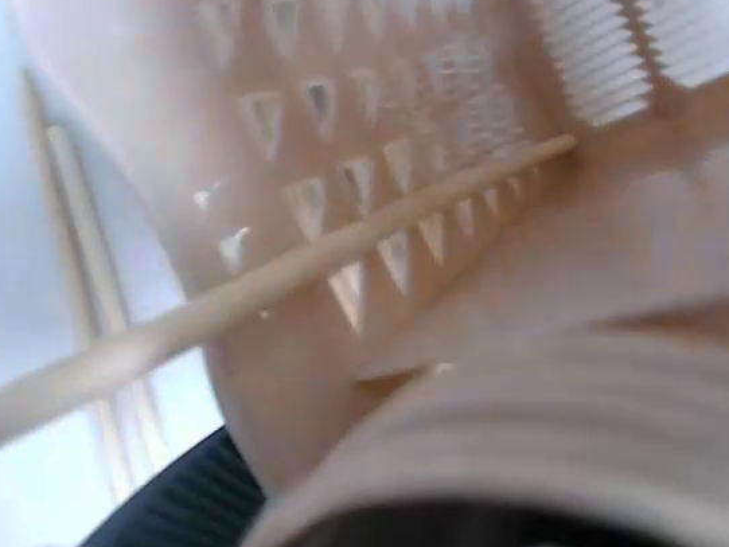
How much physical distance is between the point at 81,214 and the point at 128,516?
0.11 m

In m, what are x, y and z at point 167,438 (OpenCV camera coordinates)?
(-0.058, 0.048, 0.176)

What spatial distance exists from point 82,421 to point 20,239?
53 mm

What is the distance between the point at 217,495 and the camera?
93 mm

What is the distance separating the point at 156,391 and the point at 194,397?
11mm

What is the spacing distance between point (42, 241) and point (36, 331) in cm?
2.5

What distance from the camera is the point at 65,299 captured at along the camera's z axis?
170mm

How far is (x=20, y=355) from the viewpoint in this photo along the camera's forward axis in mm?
168

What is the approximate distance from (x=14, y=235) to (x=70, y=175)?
0.88 inches

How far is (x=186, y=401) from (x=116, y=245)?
49 millimetres

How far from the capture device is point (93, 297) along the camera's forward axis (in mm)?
171

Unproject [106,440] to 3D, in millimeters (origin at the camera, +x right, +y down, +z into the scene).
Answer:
(-74, 48, 173)

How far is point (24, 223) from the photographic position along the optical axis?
166 mm

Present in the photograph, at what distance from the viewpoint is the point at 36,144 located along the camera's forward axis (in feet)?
0.54

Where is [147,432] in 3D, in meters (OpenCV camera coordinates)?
(-0.063, 0.046, 0.175)

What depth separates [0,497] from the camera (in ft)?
0.56

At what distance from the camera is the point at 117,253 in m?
0.17

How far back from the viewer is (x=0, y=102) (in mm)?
163
